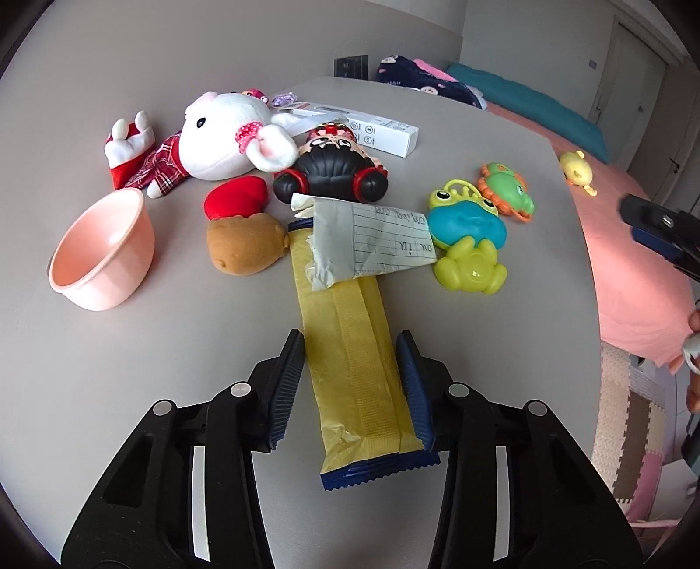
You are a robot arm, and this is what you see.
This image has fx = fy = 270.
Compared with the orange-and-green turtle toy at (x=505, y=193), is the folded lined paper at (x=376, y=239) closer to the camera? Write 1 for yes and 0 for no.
1
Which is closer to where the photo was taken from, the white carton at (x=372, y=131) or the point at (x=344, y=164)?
Closer: the point at (x=344, y=164)
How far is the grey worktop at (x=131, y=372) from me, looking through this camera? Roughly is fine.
Roughly 11 cm from the viewpoint.
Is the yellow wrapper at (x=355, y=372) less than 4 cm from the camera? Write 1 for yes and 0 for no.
0
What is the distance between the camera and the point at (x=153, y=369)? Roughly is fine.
Approximately 11 cm.
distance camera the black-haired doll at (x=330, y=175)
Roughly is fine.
It's about 15 cm away.
